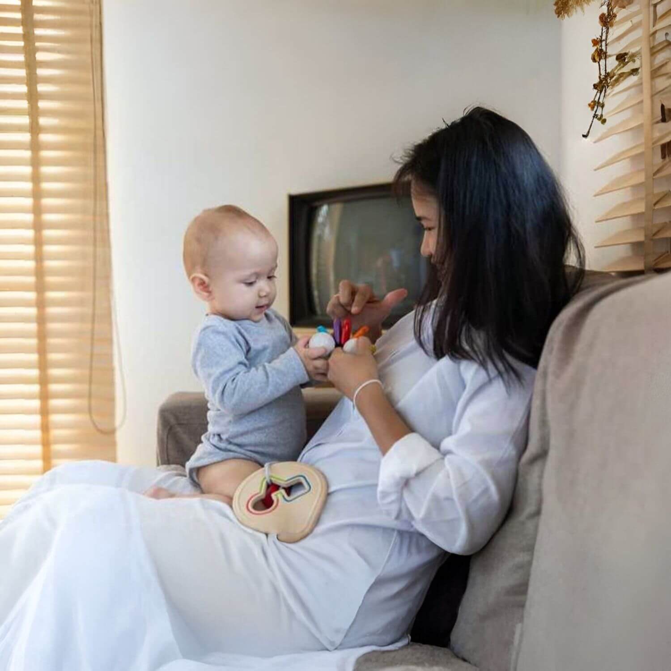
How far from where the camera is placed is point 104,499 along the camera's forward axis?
967 millimetres

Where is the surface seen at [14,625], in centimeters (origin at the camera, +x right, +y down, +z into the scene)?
(-37, 33, 84)

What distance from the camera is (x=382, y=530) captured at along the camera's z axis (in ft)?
3.29

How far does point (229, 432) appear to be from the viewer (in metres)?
1.27

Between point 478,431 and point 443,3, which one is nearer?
point 478,431

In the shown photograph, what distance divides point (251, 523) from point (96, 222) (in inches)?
86.4

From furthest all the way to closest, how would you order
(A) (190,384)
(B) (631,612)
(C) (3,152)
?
(A) (190,384)
(C) (3,152)
(B) (631,612)

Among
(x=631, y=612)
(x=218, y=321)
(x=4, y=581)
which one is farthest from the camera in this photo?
(x=218, y=321)

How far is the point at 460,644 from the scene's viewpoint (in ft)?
3.07

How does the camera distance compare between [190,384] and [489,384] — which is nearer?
[489,384]

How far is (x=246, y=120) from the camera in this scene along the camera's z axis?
10.9 ft

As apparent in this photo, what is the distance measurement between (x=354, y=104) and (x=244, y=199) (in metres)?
0.66

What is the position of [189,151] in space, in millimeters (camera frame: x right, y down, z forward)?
(-663, -834, 3314)

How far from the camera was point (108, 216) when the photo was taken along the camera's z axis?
3.01 metres

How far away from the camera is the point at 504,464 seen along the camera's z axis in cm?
92

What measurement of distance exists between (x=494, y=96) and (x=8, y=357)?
2279 millimetres

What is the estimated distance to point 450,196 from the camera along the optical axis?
99 cm

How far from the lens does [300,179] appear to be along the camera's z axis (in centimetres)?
333

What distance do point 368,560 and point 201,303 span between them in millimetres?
2507

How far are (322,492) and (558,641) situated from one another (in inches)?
15.5

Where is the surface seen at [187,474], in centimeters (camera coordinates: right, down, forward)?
(-26, 25, 131)

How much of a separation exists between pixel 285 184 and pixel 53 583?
2.67 meters

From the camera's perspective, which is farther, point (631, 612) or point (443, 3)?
point (443, 3)
